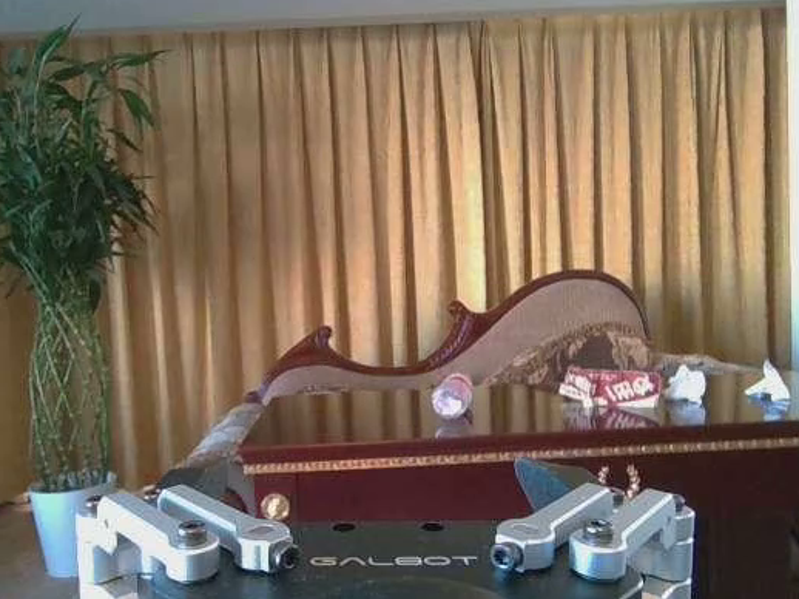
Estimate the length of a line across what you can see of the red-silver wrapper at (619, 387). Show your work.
True size ≈ 17.9 cm
Edge pixels: (560, 384), (659, 390)
Apparent size = √((659 − 560)² + (390 − 384)²) = 99 px
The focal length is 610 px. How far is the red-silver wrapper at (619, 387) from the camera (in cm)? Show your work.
Distance = focal length × true size / apparent size = 610 × 17.9 / 99 = 110.3 cm
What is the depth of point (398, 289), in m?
3.06
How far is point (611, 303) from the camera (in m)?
2.51
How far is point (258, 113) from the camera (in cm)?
302.7
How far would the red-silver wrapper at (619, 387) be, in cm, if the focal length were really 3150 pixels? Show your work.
Distance = focal length × true size / apparent size = 3150 × 17.9 / 99 = 569.5 cm
